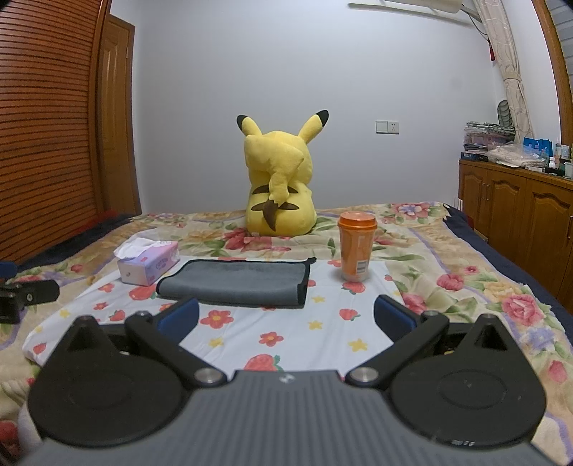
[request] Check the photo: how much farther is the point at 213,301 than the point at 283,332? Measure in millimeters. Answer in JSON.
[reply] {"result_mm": 83}
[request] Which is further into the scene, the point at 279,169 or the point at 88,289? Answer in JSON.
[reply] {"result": "point at 279,169"}
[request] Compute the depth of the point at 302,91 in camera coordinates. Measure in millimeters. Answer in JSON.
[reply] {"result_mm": 1639}
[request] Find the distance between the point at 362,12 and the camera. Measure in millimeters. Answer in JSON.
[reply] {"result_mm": 1380}
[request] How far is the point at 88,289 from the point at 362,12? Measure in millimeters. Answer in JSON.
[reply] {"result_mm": 2226}
